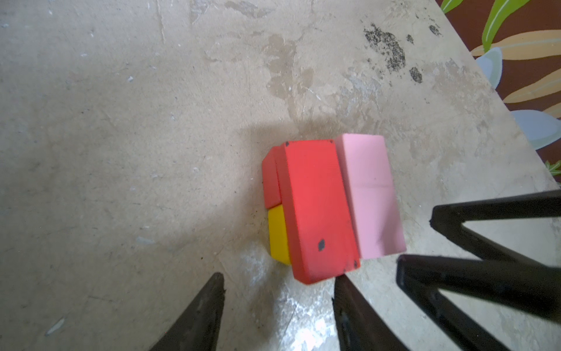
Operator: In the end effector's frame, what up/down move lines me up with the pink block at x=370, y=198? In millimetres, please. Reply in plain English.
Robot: For the arm to point straight at the pink block at x=370, y=198, its up/down shift in gripper coordinates is 31 mm up.
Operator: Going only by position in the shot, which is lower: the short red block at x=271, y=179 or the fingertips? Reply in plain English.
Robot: In the shot, the fingertips appear lower than the short red block at x=271, y=179.
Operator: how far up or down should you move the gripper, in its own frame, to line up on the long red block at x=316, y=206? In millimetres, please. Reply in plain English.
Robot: The gripper's vertical error to the long red block at x=316, y=206, expressed in its own frame, is 33 mm up.
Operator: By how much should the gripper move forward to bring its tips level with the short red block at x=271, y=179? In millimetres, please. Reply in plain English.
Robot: The short red block at x=271, y=179 lies ahead of the gripper tips, along the gripper axis, by 41 mm.
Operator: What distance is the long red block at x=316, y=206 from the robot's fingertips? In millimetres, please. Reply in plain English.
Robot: Straight-line range from the fingertips to the long red block at x=316, y=206: 40 mm.
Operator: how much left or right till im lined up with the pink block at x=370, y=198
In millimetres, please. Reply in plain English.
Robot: The horizontal offset in the image from the tool tip to the pink block at x=370, y=198 is 48 mm right.
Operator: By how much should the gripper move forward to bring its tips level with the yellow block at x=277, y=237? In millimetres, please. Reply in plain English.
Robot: The remaining forward travel before the fingers are even with the yellow block at x=277, y=237 is 23 mm.
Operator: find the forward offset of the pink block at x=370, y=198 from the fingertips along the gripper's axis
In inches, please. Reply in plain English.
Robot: The approach-axis offset between the TCP and the pink block at x=370, y=198 is 0.9 in.
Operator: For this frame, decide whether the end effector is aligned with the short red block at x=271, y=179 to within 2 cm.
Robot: no
